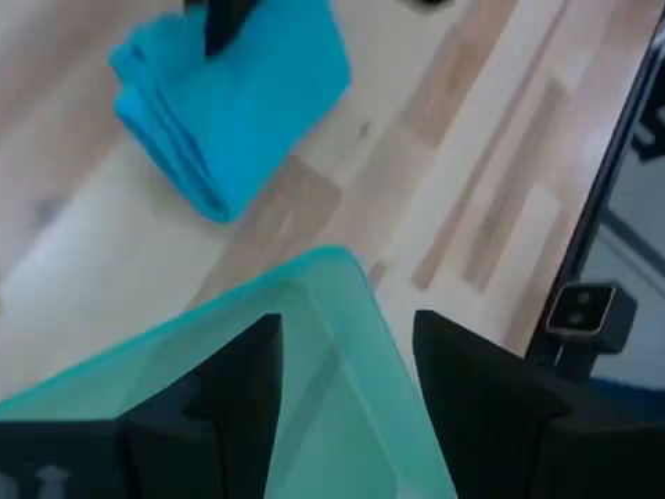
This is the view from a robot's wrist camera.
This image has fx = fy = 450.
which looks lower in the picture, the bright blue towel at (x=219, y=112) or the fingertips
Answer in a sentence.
The fingertips are lower in the picture.
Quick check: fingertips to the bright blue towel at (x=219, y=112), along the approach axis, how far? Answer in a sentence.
The forward distance from the fingertips along the gripper's pointing direction to the bright blue towel at (x=219, y=112) is 14.8 cm.
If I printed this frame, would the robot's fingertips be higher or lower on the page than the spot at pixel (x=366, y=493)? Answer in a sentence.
The robot's fingertips are higher in the frame.
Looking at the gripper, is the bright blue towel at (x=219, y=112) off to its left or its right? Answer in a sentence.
The lateral correction needed for the bright blue towel at (x=219, y=112) is to the left.
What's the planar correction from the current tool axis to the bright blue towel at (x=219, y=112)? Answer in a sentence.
The sideways and vertical offset from the gripper's axis to the bright blue towel at (x=219, y=112) is 5.5 cm left and 4.5 cm up.
